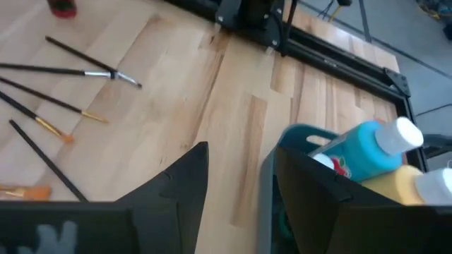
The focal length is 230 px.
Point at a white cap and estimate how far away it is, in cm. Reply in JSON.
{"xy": [399, 137], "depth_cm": 18.7}
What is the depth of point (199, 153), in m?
0.092
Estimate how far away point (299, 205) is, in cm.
7.8
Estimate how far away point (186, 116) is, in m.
0.319
